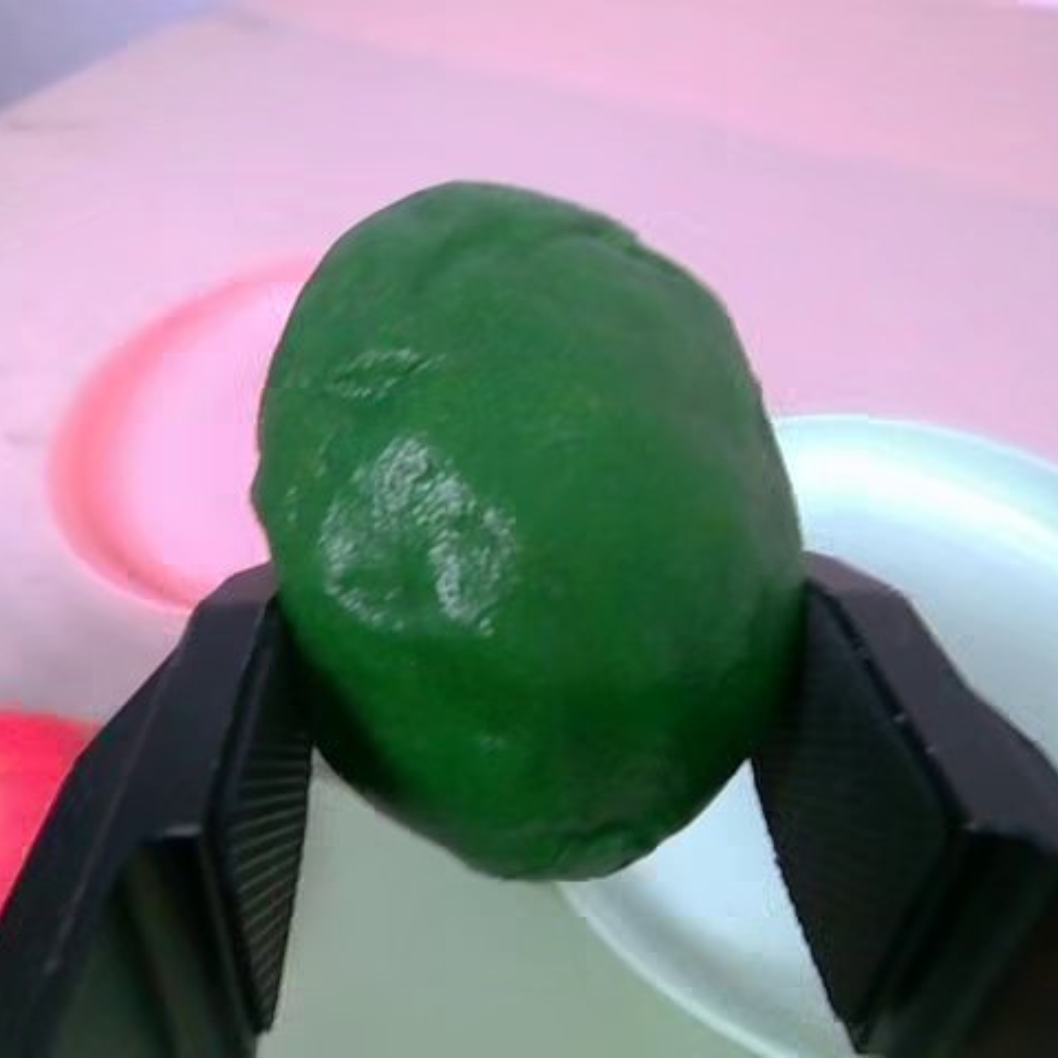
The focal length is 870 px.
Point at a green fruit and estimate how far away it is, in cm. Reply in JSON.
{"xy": [525, 497], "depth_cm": 6.8}
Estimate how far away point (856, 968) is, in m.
0.07
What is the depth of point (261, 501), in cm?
8.0
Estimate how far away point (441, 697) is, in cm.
7.0
